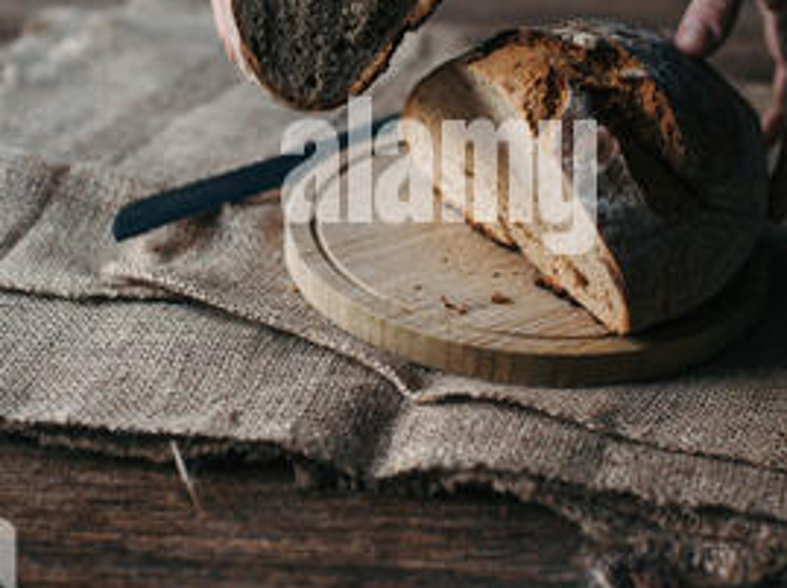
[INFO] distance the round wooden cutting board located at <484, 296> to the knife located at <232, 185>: 174 millimeters
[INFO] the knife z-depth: 1024 millimeters
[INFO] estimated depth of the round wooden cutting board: 925 millimeters
